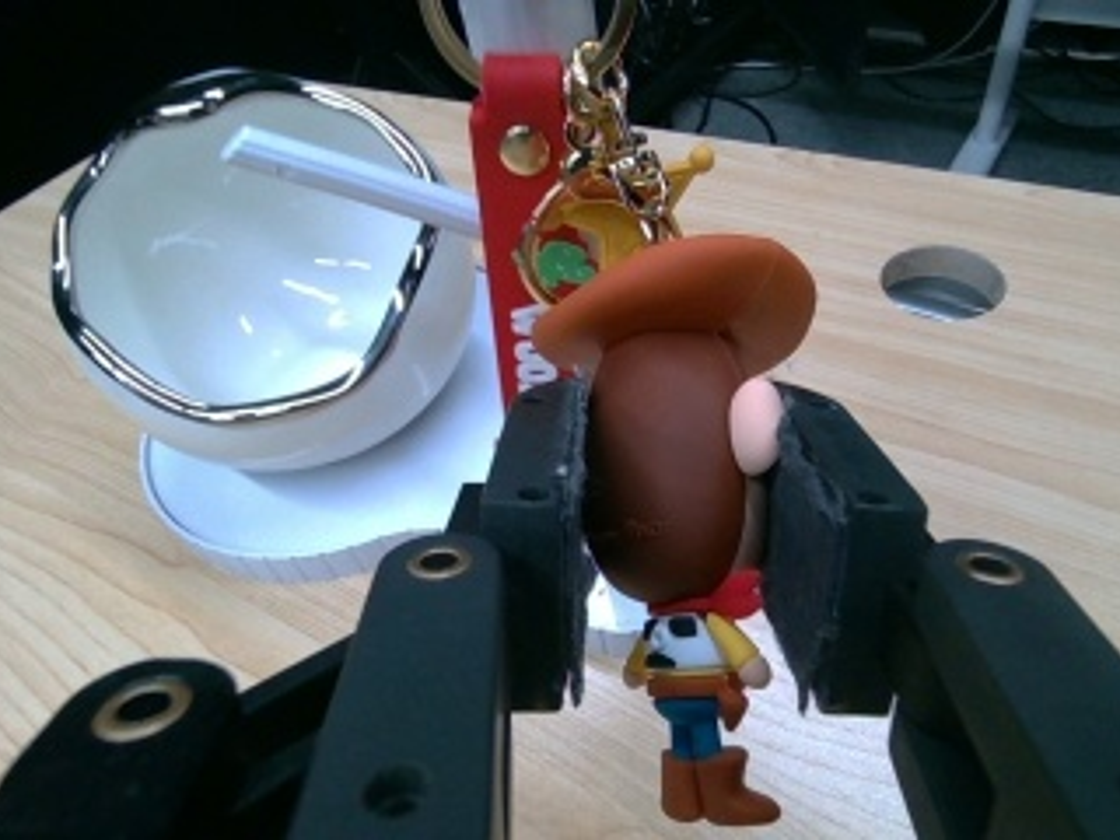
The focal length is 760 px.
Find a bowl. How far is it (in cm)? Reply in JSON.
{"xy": [260, 302], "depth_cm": 29.9}
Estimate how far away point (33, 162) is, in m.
0.957
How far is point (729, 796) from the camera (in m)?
0.093
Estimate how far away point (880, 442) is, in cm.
27.2
